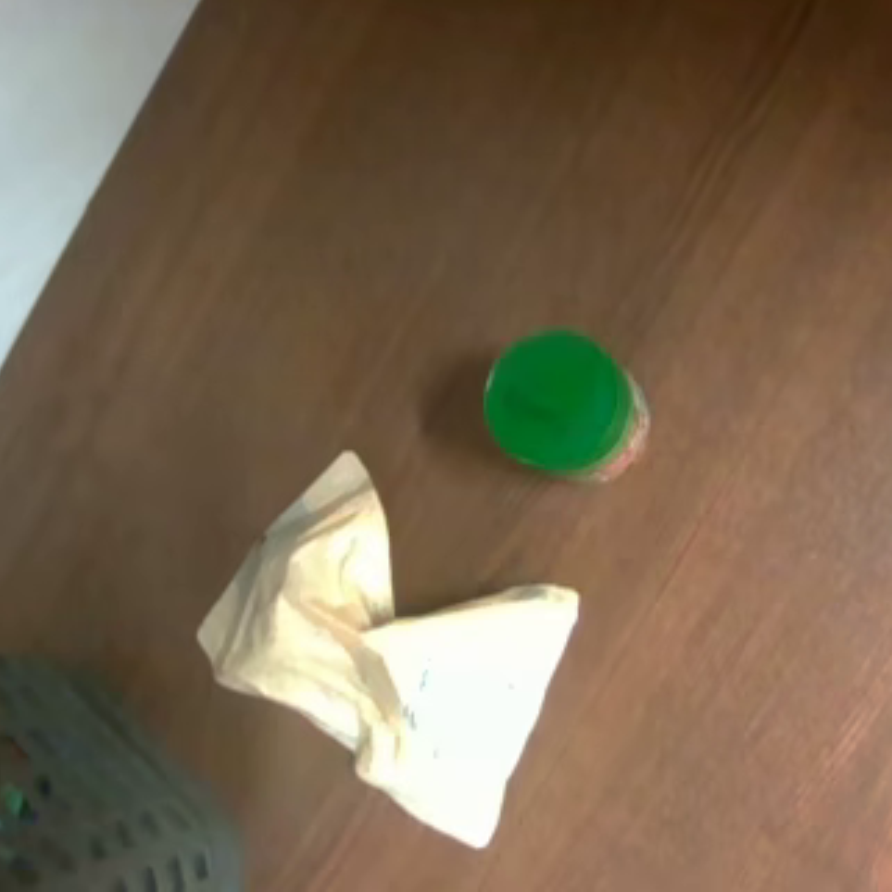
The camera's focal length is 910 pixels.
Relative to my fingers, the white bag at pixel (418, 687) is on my left.
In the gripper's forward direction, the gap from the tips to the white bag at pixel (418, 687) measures 279 mm.
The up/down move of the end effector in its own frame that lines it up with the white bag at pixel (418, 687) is 254 mm down.
